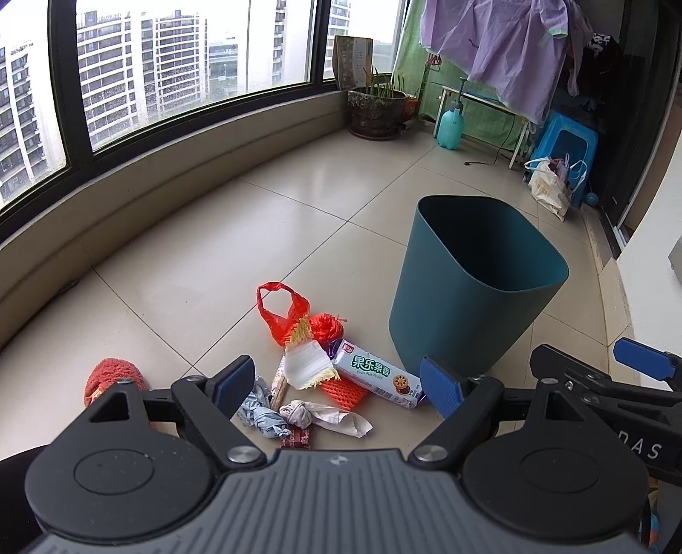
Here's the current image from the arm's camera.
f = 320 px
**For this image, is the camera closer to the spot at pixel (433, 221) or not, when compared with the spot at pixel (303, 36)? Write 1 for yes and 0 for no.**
1

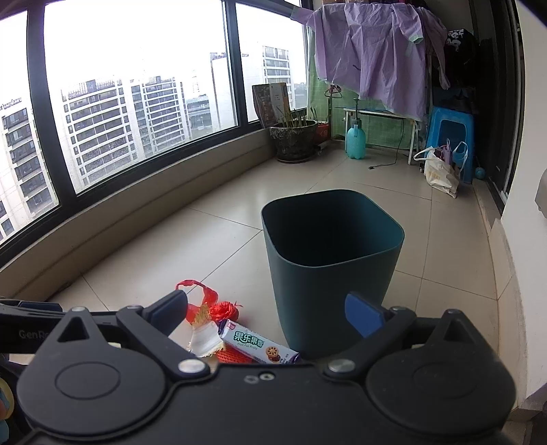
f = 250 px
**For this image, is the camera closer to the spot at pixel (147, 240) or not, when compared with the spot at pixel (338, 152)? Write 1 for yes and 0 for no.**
1

